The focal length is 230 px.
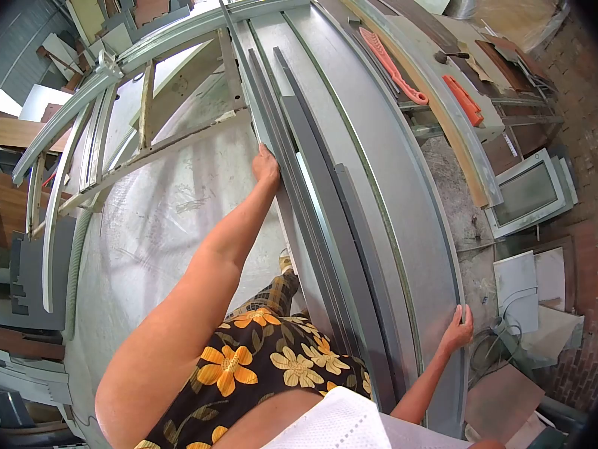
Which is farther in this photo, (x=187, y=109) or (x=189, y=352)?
(x=187, y=109)

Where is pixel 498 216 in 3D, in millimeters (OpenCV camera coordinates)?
(1428, -62, 1184)

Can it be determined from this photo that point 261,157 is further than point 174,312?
Yes

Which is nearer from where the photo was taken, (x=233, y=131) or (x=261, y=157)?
(x=261, y=157)

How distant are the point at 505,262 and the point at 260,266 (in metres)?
1.66

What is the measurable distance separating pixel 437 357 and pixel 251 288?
105.1 centimetres

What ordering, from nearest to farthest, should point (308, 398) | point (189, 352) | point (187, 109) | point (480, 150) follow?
point (189, 352) → point (308, 398) → point (480, 150) → point (187, 109)

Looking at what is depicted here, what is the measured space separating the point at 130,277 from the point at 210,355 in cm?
151.9

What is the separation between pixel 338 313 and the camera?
0.46 metres

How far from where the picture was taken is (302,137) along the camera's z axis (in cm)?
51.0

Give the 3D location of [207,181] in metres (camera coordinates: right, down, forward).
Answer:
(-0.579, -0.274, 1.381)

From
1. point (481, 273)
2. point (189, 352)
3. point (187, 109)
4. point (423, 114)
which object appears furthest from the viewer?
point (187, 109)

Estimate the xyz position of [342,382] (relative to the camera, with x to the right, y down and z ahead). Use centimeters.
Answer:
(5.9, 20.7, 24.9)

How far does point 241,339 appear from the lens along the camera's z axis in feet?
0.76

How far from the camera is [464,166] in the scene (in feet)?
1.61

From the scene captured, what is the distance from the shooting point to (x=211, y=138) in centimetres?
137.8

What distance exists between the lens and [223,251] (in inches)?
13.19

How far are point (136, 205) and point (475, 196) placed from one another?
179.8cm

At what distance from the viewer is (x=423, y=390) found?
350 millimetres

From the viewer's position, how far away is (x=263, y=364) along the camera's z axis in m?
0.21

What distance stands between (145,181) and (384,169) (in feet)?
5.01

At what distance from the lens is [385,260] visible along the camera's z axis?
0.48 metres

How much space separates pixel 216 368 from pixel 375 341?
1.192ft
